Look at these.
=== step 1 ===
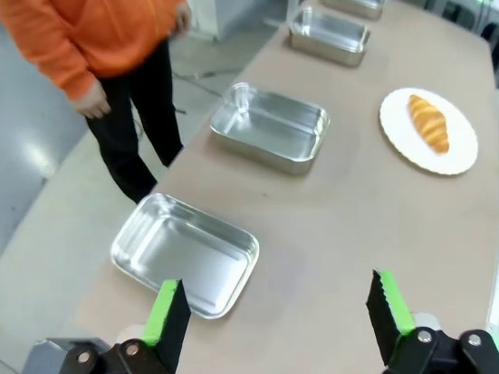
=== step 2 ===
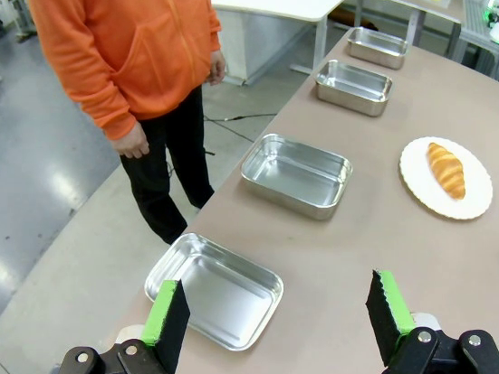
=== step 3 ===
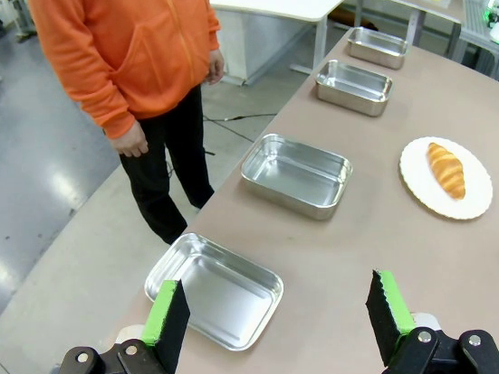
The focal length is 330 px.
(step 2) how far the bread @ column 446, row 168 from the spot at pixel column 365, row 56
Roughly 467 millimeters in a straight line.
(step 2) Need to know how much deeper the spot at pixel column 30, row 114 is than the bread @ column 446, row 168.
The spot at pixel column 30, row 114 is farther by 1797 millimeters.
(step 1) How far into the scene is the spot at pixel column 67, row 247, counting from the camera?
1420 millimeters, roughly.
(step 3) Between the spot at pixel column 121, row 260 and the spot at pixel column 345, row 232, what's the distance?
It comes to 1302 millimeters.
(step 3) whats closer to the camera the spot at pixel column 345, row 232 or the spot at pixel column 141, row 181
The spot at pixel column 345, row 232, it seems.
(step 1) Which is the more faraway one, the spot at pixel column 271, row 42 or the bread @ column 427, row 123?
That would be the spot at pixel column 271, row 42.
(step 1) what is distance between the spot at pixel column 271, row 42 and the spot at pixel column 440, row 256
They're about 599 millimeters apart.
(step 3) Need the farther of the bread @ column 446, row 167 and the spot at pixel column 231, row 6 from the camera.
My answer is the spot at pixel column 231, row 6.
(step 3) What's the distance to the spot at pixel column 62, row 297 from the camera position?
About 1403 millimeters.
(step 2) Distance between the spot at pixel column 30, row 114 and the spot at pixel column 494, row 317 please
Looks like 3175 millimeters.
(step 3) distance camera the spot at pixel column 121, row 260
That's 1530 millimeters.
